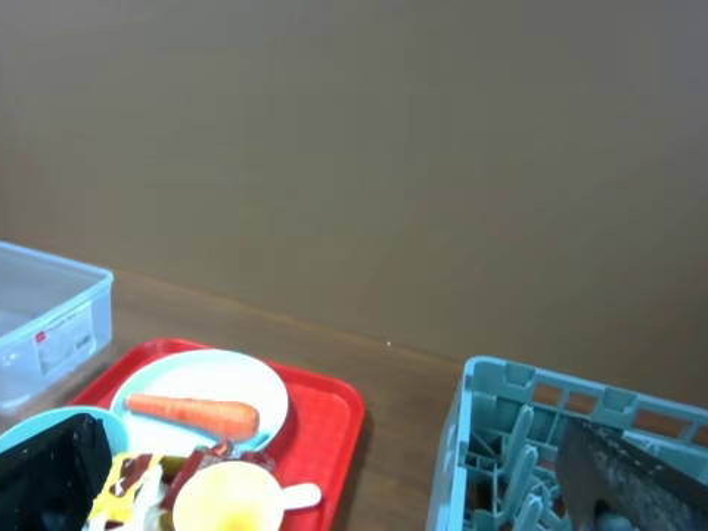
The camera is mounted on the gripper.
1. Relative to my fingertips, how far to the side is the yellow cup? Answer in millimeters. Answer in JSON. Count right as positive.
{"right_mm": -75}
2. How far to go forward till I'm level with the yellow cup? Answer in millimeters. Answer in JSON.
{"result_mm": 182}
